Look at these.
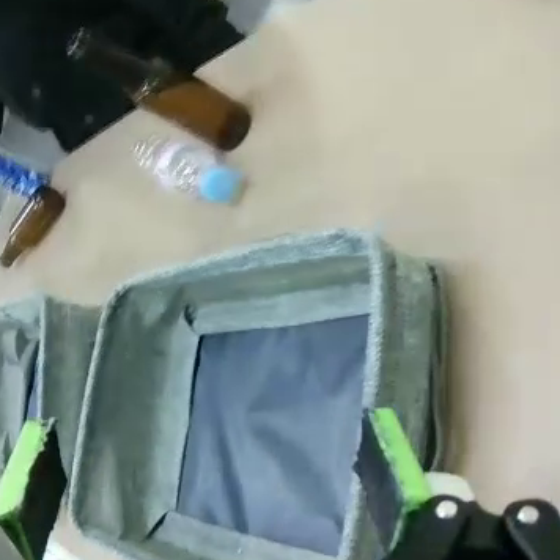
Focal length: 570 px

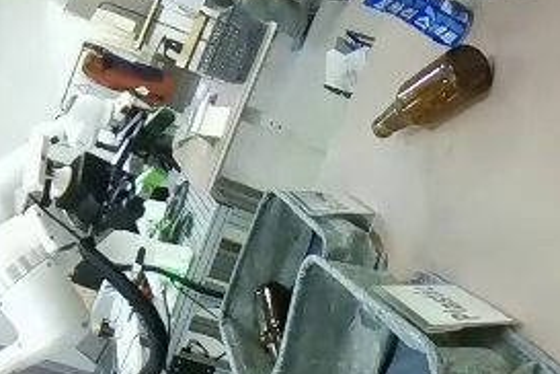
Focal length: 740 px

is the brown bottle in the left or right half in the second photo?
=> right
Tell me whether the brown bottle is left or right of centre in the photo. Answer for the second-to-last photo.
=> left
